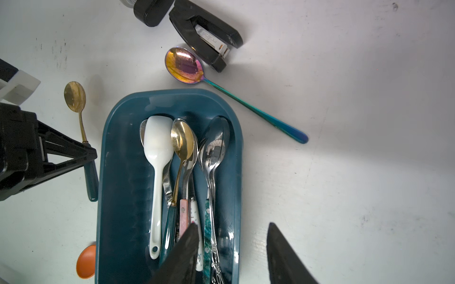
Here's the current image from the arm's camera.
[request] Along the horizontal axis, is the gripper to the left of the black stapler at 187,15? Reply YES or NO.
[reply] NO
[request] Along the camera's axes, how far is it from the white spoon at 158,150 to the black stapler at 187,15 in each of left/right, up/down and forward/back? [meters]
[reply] right by 0.039m, up by 0.159m, back by 0.009m
